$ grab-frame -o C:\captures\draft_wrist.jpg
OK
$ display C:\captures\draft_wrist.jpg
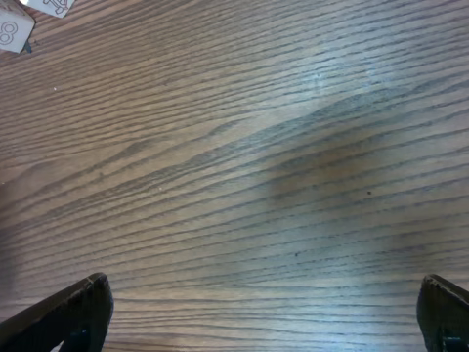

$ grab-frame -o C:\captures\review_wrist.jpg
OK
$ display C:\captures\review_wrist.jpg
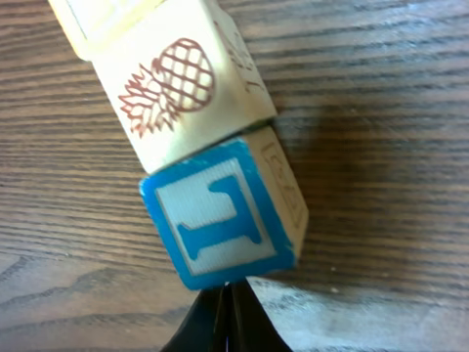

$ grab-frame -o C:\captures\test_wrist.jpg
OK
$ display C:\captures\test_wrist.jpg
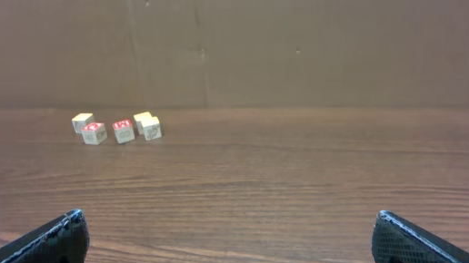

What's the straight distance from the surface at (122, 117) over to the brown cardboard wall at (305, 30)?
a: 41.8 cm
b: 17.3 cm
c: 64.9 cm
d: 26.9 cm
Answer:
a
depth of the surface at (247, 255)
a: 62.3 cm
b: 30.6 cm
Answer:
b
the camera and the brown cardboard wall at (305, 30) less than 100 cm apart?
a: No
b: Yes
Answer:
b
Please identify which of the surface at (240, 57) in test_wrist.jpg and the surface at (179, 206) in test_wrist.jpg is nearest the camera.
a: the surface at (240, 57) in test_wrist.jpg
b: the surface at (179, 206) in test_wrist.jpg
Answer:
b
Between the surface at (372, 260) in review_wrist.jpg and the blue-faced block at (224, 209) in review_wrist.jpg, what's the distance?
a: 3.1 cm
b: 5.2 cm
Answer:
b
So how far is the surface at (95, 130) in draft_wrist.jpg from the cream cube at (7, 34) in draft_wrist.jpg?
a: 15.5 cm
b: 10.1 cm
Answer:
b
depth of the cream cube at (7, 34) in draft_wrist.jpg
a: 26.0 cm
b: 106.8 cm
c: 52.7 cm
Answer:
a
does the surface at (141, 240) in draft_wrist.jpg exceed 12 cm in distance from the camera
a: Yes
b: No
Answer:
a
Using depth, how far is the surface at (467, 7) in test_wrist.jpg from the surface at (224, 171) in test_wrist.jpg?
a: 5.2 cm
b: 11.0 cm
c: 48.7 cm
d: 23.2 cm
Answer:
c
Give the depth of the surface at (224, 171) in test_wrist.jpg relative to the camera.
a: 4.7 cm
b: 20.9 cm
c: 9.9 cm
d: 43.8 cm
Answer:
d
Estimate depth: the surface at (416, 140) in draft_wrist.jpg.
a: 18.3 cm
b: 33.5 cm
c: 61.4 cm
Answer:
a
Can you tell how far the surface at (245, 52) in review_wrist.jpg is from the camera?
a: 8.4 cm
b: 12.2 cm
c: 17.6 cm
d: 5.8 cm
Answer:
a
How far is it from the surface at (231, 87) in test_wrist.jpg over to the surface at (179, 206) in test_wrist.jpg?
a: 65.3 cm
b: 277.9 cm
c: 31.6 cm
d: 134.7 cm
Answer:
c
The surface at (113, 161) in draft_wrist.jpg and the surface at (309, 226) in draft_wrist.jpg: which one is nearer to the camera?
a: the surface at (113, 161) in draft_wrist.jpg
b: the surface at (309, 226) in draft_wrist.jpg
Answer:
b
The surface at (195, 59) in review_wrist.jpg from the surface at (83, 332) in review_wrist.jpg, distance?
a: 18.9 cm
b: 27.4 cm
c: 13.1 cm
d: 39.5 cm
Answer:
c
